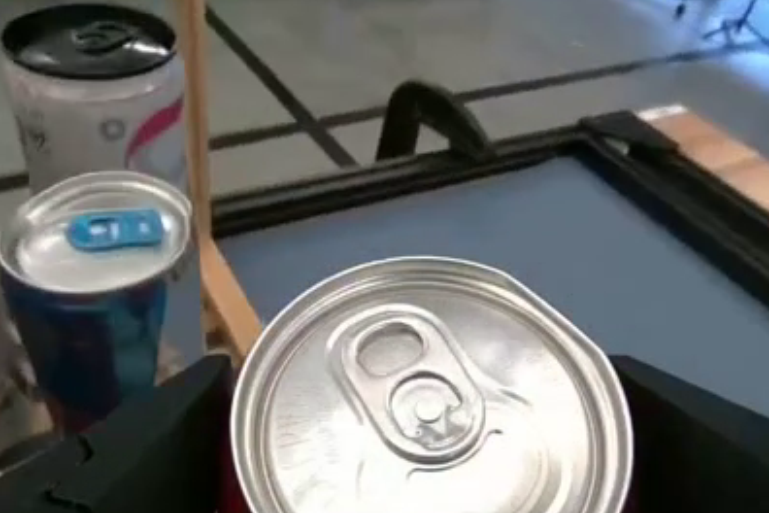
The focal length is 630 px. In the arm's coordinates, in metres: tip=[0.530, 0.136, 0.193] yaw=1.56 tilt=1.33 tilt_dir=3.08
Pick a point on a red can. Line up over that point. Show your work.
Red can: pixel (432, 430)
Where the gripper would land: (418, 386)
Offset right in the picture ≈ -0.003 m
Offset up in the picture ≈ -0.021 m
Picture right, in the arm's axes = (cos(yaw), sin(yaw)) = (cos(1.56), sin(1.56)) = (0.011, 1.000)
Picture up, in the arm's axes = (-sin(yaw), cos(yaw)) = (-1.000, 0.011)
Move = offset right × picture right + offset up × picture up = -0.003 × (0.011, 1.000) + (-0.021) × (-1.000, 0.011) = (0.021, -0.003) m
Goal = tip + move = (0.530, 0.136) + (0.021, -0.003) = (0.551, 0.133) m
Length of the move = √(0.021² + (-0.003)²) = 0.021 m
Lined up before the move (within 0.02 m)? 0.021 ≥ 0.02, so no
